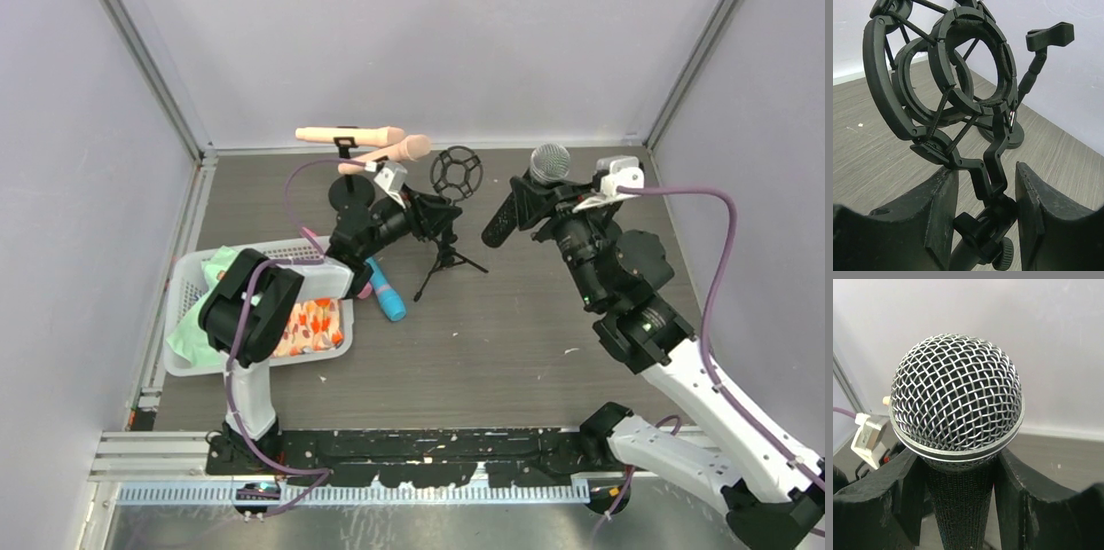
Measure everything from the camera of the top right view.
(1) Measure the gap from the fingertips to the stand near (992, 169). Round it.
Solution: My estimate: 0.01 metres.
